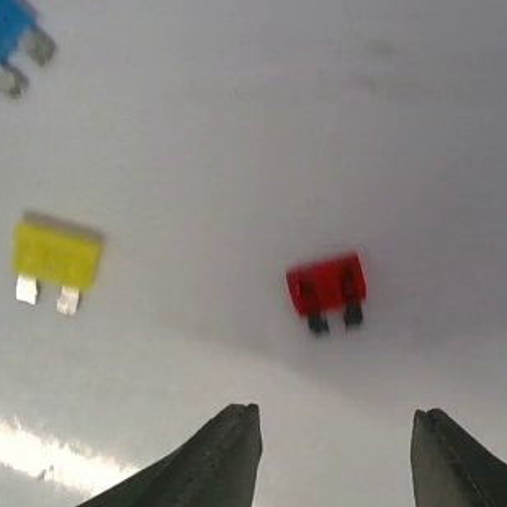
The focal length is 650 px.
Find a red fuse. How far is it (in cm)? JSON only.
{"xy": [329, 285], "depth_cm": 15.9}
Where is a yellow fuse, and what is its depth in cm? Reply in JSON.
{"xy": [56, 252], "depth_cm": 15.0}
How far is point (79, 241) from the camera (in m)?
0.152
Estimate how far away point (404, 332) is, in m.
0.168
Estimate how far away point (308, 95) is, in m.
0.147
